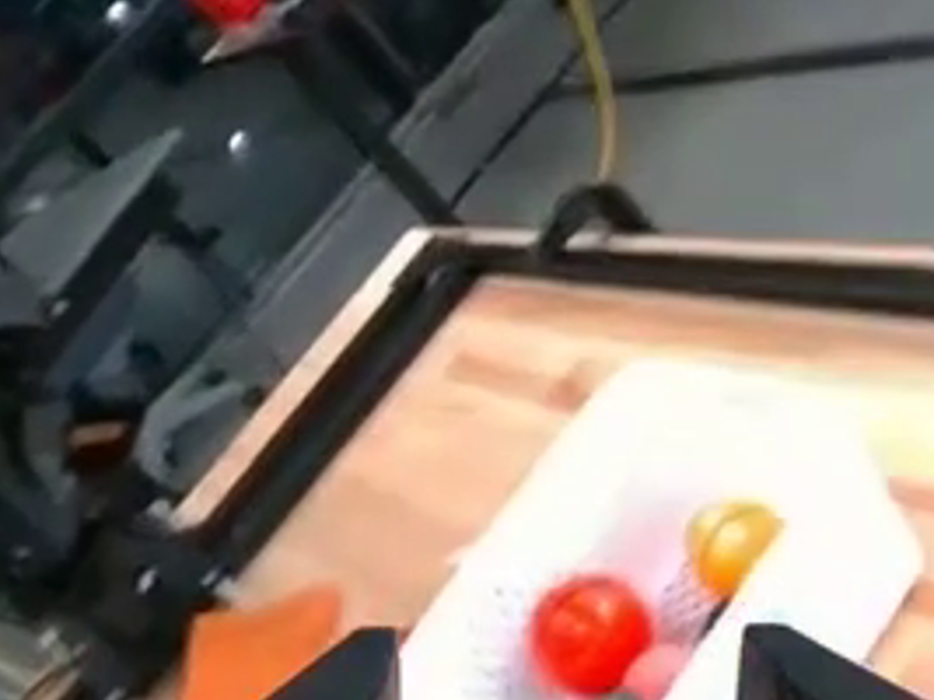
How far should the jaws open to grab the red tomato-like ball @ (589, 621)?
About 4.9 centimeters across.

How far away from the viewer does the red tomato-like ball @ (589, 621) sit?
The depth is 48.8 centimeters.

